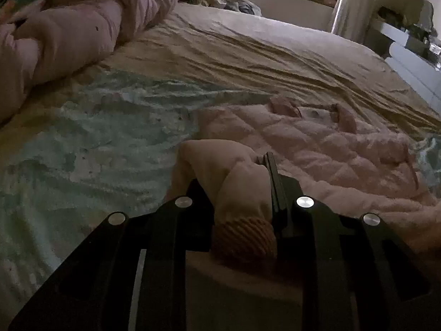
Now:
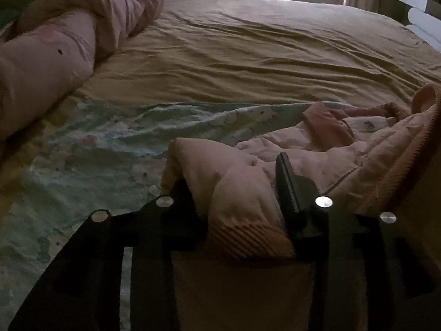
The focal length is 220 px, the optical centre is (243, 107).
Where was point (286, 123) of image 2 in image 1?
[256, 101]
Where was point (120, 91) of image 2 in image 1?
[138, 68]
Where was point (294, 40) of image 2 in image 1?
[274, 54]
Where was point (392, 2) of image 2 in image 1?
[377, 35]
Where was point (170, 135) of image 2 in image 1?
[178, 99]
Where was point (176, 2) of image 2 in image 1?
[181, 7]
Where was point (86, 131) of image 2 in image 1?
[113, 89]
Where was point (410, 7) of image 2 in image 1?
[392, 41]
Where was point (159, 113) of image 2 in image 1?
[170, 86]
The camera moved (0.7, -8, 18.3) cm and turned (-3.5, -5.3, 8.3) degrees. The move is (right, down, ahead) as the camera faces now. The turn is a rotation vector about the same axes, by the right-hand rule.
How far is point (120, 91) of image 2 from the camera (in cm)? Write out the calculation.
In image 1: (138, 68)
Lens distortion: too large to triangulate
Estimated depth ≈ 46.7 cm
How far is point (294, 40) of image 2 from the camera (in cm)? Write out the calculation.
In image 1: (274, 54)
Lens distortion: small
With the camera's turn undone = (274, 54) rotated by (3.5, 5.3, -8.3) degrees = (286, 33)
Shift in x = 286 - 294 = -8 px, too small to triangulate
Estimated depth ≈ 70.8 cm
